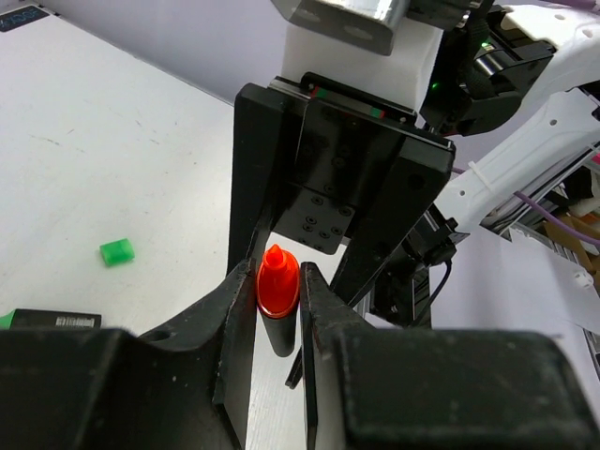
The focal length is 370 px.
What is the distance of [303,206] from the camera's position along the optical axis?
191 mm

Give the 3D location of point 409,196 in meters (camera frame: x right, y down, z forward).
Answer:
(0.045, -0.012, 0.141)

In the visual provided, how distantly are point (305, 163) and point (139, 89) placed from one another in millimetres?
571

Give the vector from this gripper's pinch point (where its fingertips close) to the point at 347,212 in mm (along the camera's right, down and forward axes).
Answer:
(32, -25, 33)

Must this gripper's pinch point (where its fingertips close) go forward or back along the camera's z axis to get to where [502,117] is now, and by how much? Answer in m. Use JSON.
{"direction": "forward", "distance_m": 0.091}

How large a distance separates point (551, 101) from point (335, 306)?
16.91 inches

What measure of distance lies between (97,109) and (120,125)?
44mm

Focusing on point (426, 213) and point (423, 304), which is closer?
point (426, 213)

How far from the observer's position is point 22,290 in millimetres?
364

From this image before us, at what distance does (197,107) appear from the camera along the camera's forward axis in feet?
2.17

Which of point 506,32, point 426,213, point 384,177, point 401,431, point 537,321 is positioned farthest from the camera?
point 537,321

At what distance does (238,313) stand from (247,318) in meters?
0.02

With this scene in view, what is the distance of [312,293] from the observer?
106 millimetres

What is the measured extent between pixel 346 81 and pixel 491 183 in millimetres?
369

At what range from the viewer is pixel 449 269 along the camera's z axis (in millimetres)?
562

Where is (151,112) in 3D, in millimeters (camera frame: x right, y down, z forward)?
(-233, -192, 603)

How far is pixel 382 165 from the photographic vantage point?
0.500ft

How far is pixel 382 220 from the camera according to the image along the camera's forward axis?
15.1 cm

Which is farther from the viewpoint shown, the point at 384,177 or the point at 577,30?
the point at 577,30

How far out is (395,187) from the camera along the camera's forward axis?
0.14m

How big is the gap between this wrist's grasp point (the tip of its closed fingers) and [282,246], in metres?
0.39

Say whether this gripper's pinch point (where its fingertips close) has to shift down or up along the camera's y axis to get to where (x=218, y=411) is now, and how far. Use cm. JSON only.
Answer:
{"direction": "down", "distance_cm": 2.1}

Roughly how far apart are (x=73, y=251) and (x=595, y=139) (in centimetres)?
57.9

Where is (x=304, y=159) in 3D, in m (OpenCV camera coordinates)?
(0.005, -0.031, 0.166)

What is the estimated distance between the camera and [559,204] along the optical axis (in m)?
1.03

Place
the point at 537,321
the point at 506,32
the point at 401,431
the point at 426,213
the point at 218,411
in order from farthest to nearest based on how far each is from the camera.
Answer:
the point at 537,321, the point at 426,213, the point at 506,32, the point at 218,411, the point at 401,431

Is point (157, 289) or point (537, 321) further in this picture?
point (537, 321)
